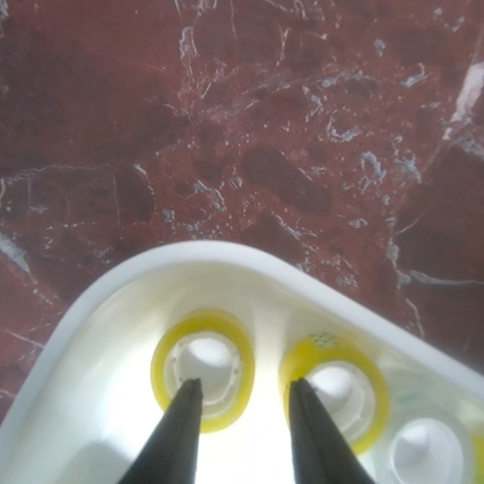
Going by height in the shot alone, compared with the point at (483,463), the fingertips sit higher.
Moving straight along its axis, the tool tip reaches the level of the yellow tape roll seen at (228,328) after 4 cm.
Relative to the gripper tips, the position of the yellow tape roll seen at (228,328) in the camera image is higher.
